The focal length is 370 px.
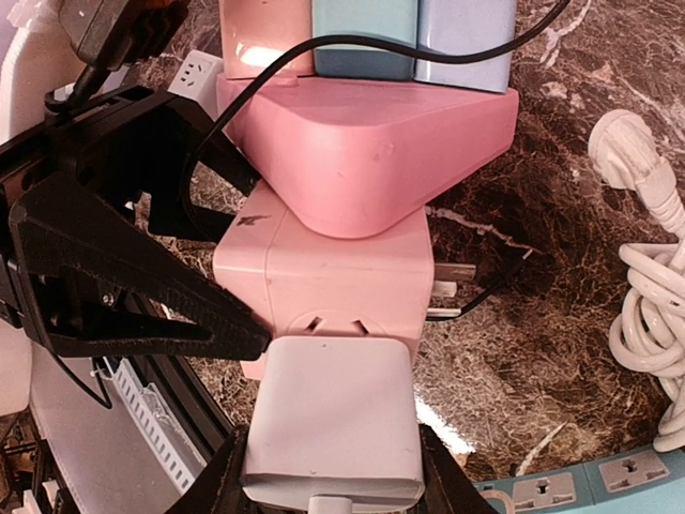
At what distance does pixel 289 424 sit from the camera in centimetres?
7.6

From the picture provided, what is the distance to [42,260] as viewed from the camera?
0.244ft

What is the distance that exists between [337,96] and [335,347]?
0.076m

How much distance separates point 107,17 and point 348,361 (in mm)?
107

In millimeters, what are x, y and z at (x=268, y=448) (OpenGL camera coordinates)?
(-14, -41, -71)

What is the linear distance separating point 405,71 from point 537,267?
12.3 cm

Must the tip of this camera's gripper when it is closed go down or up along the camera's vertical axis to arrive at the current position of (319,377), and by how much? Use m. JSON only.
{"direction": "up", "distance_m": 0.023}

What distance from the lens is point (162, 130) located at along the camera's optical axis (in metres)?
0.132

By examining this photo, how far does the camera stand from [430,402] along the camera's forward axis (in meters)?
0.199

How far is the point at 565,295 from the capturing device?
16.8 centimetres

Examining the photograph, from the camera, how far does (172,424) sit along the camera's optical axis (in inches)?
11.88

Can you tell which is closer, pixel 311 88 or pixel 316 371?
pixel 316 371

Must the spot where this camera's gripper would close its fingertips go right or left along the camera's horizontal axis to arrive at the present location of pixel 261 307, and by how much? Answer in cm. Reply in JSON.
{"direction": "left", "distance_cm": 2.0}

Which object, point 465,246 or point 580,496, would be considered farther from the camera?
point 465,246

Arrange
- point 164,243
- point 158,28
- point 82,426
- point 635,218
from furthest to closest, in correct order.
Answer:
point 82,426 → point 164,243 → point 635,218 → point 158,28

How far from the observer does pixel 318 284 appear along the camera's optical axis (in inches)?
3.73

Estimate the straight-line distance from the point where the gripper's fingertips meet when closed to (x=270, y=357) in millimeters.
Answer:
31

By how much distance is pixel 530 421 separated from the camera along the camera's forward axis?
6.69 inches

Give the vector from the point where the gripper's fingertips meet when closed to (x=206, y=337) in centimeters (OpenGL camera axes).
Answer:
(-3.8, 2.8, -1.1)

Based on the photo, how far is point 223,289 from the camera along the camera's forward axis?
0.098 meters

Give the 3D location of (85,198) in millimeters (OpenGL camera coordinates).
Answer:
(-65, 15, -80)

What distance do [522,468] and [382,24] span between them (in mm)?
234

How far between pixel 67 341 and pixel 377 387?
0.100 metres

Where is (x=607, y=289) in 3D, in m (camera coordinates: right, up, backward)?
(0.146, -0.017, -0.157)

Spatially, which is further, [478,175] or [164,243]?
[164,243]

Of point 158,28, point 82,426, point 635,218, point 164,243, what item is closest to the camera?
point 158,28

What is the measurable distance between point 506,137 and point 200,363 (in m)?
0.278
